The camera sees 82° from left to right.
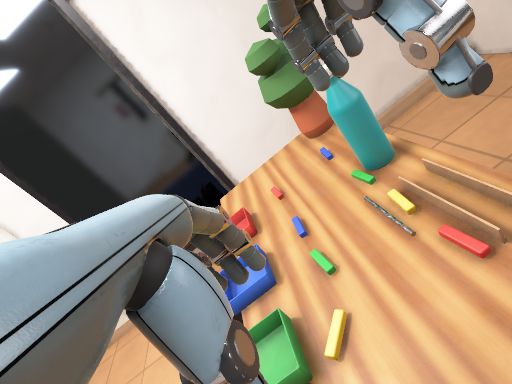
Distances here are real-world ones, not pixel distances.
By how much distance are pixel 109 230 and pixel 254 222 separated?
65.8cm

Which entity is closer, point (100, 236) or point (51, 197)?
point (100, 236)

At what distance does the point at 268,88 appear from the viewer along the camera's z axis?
78.5cm

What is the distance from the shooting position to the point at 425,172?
1.630ft

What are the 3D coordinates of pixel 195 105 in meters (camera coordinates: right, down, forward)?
(-0.407, -0.582, 1.992)

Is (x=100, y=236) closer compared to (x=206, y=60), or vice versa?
(x=100, y=236)

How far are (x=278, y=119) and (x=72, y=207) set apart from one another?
1.56m

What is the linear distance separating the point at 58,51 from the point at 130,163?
73.8 cm

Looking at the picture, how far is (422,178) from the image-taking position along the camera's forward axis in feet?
1.61

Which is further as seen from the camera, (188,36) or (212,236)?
(188,36)

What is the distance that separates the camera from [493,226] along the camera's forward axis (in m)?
0.34

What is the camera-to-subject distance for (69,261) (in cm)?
6.8

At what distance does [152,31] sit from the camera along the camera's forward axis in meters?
1.79

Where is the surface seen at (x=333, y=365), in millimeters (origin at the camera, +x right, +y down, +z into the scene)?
(95, 214, 365)

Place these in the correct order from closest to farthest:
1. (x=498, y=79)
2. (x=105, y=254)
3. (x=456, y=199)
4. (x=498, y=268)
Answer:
(x=105, y=254) < (x=498, y=268) < (x=456, y=199) < (x=498, y=79)

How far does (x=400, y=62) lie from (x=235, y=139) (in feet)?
4.33

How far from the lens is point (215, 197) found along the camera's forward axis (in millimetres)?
2204

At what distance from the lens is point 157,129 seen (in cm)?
194.7

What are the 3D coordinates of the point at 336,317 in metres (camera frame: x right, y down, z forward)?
(0.107, 0.167, 0.394)

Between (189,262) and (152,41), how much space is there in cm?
203.8

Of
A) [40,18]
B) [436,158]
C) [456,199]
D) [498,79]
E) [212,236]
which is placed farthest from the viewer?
[498,79]

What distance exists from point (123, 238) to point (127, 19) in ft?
6.80

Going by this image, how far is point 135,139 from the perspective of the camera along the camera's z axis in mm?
1945
